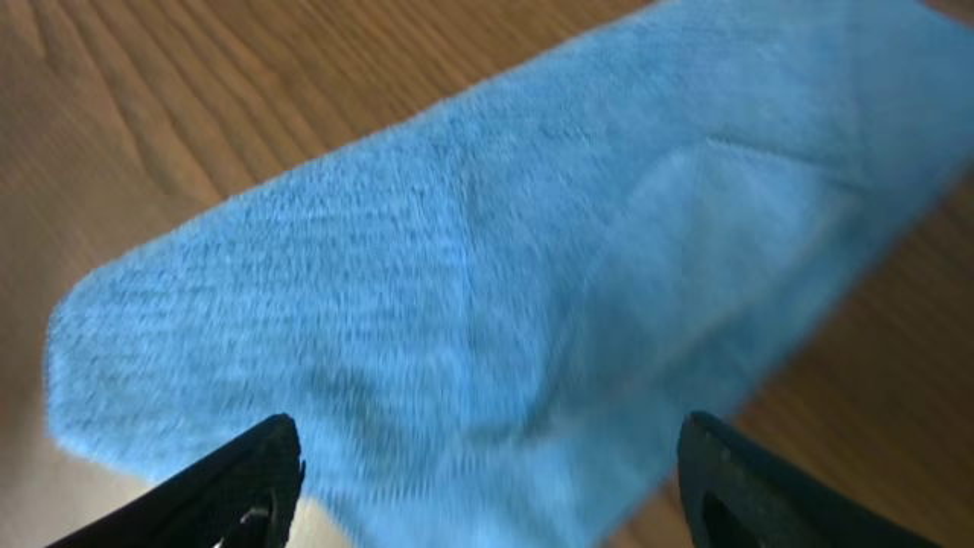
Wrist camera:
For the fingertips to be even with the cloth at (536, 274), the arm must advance 4.0 inches.
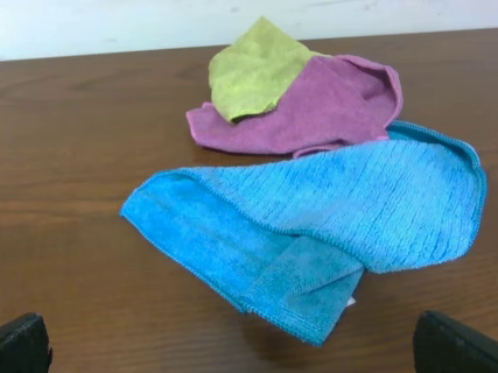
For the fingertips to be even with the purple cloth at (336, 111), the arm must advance 10.6 inches.
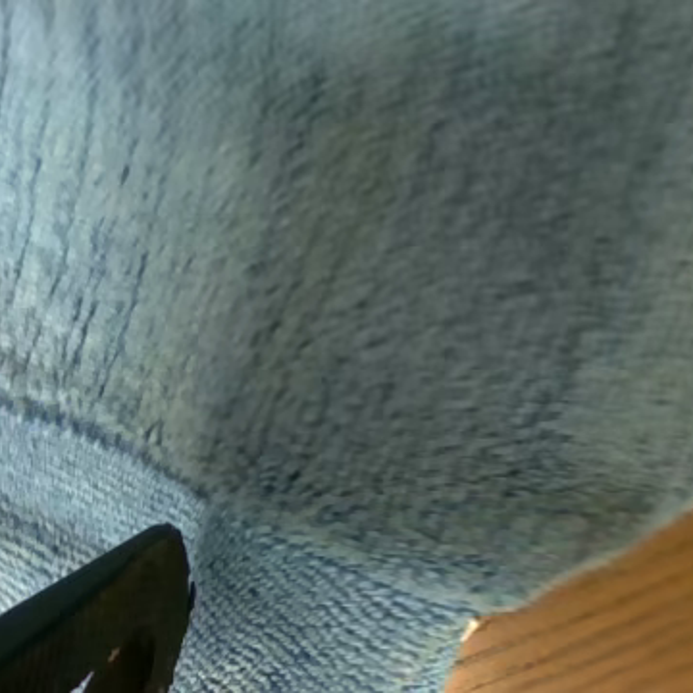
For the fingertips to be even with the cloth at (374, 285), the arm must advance 1.4 inches.
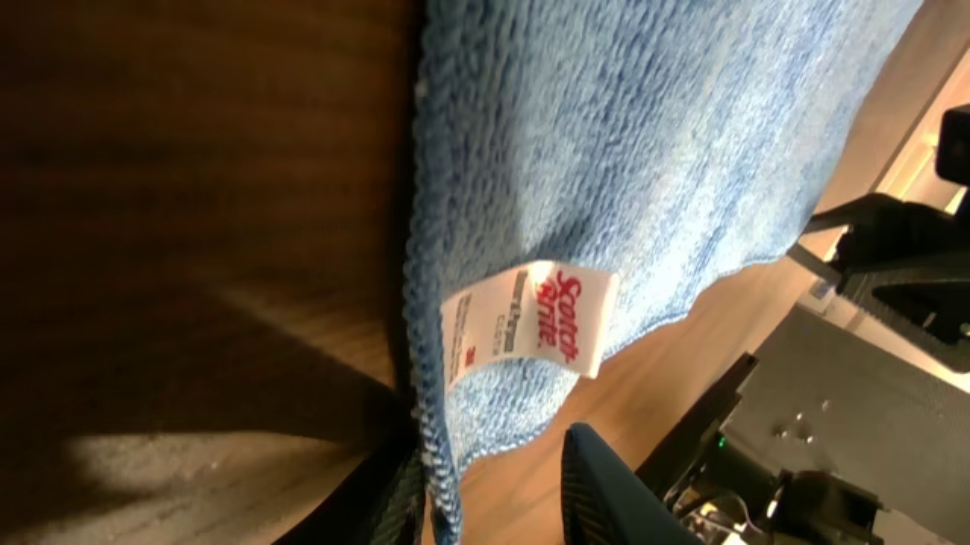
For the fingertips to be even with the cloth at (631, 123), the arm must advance 0.8 inches.
